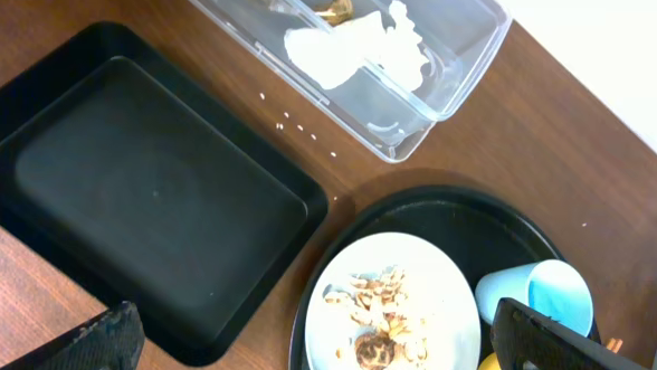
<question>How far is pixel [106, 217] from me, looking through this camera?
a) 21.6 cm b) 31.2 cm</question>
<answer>b</answer>
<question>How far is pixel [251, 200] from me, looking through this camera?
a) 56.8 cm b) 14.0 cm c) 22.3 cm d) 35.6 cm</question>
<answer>d</answer>
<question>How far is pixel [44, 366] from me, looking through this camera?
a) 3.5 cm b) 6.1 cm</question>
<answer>b</answer>
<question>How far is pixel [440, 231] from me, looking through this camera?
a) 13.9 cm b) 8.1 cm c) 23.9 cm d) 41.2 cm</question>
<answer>d</answer>
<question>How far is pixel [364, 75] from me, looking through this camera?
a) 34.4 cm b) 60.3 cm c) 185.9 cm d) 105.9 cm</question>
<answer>a</answer>
